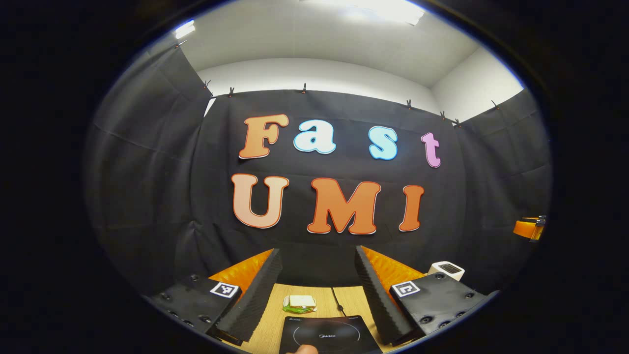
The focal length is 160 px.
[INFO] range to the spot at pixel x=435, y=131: 32.7in
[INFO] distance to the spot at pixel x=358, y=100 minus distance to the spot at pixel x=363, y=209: 8.0in
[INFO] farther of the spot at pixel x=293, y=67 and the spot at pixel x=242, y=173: the spot at pixel x=293, y=67
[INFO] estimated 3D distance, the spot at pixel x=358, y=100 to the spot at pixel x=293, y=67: 52.3in
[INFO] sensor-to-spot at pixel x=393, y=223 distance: 27.7in
